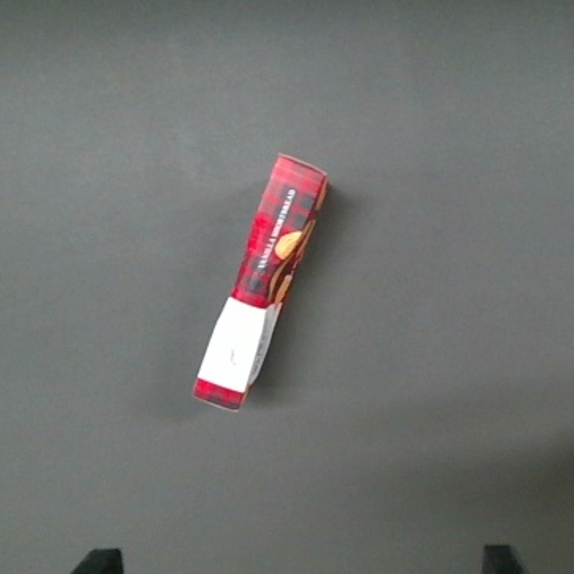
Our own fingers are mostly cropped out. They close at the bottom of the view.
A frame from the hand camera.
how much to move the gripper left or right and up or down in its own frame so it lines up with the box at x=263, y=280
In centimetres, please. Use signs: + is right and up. -5.0, 5.6
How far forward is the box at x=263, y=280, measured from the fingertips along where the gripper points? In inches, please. 13.2
